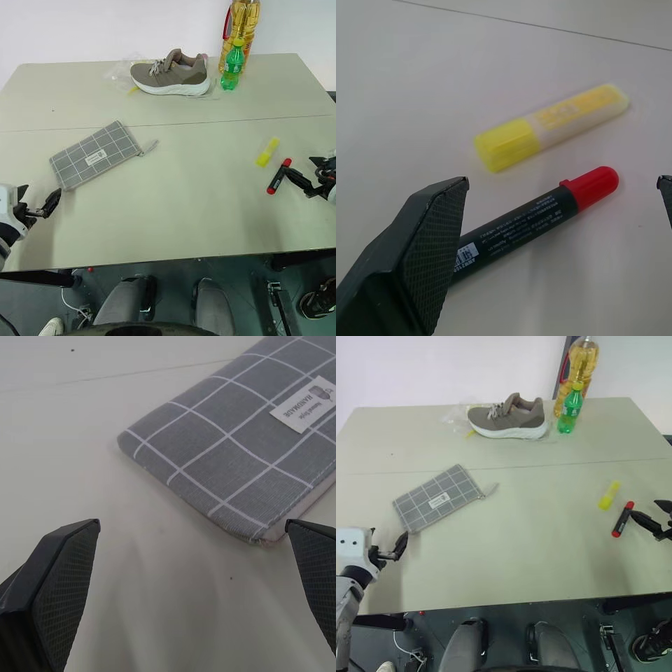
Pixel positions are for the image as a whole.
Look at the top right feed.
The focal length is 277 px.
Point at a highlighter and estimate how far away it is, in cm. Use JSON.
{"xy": [550, 126], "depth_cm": 17.3}
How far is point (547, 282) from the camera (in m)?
0.134
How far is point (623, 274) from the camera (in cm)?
13.3
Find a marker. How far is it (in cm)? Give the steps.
Location: (535, 213)
Edge pixels: (520, 206), (538, 236)
Apparent size = sqrt((538 - 520)**2 + (236 - 206)**2) = 35 px
True size ~ 1.7 cm
Distance from the camera = focal length * true size / apparent size = 277 * 1.7 / 35 = 13.5 cm
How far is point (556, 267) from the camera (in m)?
0.139
